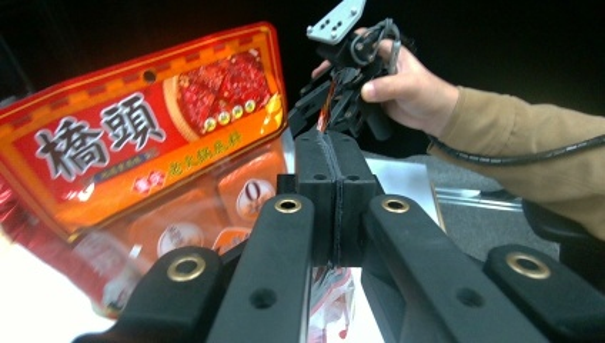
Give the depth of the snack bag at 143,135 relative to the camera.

8.0in.

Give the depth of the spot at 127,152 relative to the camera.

7.9in.

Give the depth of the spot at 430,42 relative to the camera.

31.2in.

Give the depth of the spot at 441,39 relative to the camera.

30.7in.

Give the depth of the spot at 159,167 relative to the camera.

8.4in.

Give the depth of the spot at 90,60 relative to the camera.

46.0in.

